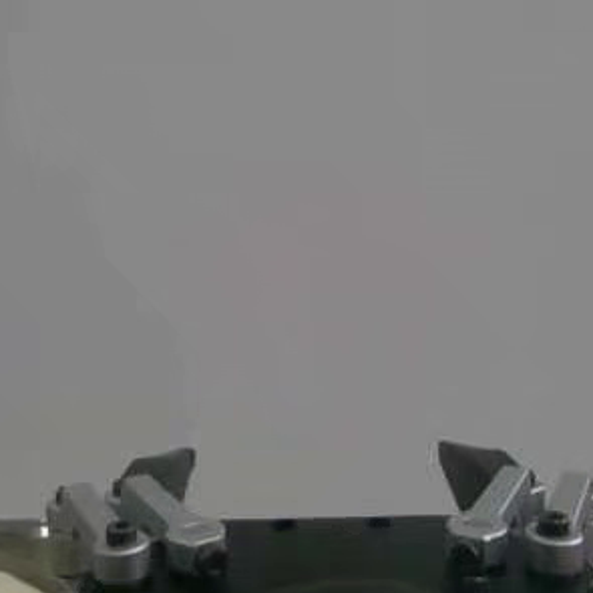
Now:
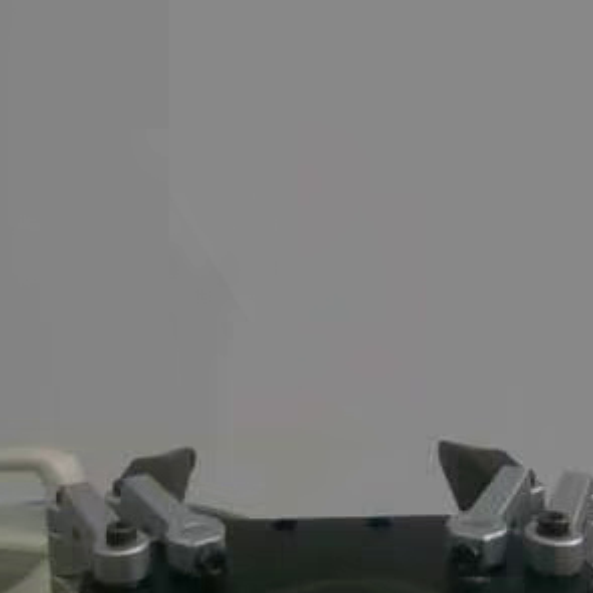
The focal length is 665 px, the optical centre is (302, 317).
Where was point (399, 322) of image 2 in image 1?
[350, 355]
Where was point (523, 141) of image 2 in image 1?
[464, 192]
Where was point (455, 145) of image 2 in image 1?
[404, 193]
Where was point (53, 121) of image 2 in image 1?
[29, 149]
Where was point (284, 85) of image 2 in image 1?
[250, 129]
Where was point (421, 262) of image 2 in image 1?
[371, 299]
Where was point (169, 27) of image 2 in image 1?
[146, 71]
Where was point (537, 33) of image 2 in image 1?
[476, 98]
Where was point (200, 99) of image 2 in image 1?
[171, 137]
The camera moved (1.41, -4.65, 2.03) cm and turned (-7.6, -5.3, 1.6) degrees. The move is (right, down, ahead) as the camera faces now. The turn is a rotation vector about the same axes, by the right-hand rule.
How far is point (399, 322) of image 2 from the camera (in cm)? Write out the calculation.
Match in image 1: (350, 355)
Lens distortion: small
With the camera's turn undone = (350, 355) rotated by (7.6, 5.3, -1.6) degrees = (412, 264)
Parallax in y = 264 - 322 = -58 px
Pixels from centre = 264 - 317 = -53 px
Depth = (focal length * move down - pixels from centre * move ahead) / parallax = (665 * (-4.65) - (-53) * 2.03) / (-58) = (-3092.25 - (-107.59)) / (-58) = -2984.66 / (-58) = 51.5 cm
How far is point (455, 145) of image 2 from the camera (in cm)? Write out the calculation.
Match in image 1: (404, 193)
Lens distortion: small
With the camera's turn undone = (404, 193) rotated by (7.6, 5.3, -1.6) degrees = (468, 92)
Parallax in y = 92 - 145 = -53 px
Pixels from centre = 92 - 317 = -225 px
Depth = (focal length * move down - pixels from centre * move ahead) / parallax = (665 * (-4.65) - (-225) * 2.03) / (-53) = (-3092.25 - (-456.75)) / (-53) = -2635.5 / (-53) = 49.7 cm
